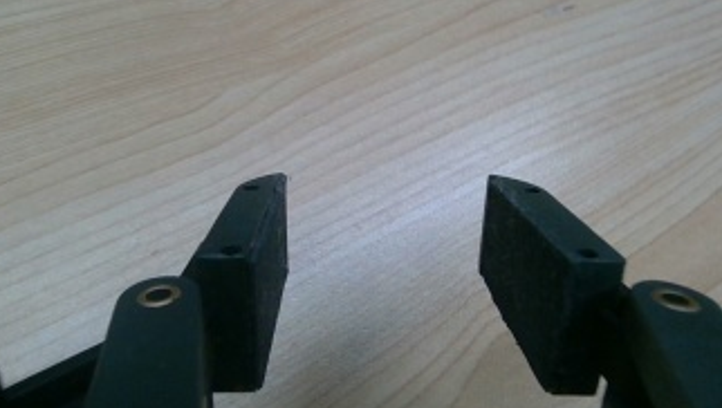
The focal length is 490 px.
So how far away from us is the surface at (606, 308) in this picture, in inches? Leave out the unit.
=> 2.9
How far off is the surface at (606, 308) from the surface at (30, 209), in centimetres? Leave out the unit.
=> 15.9
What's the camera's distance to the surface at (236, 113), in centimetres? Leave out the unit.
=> 17.4
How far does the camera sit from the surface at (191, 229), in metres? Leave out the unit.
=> 0.148
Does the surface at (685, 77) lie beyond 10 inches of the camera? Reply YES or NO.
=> NO
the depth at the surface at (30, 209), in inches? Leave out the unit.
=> 5.8
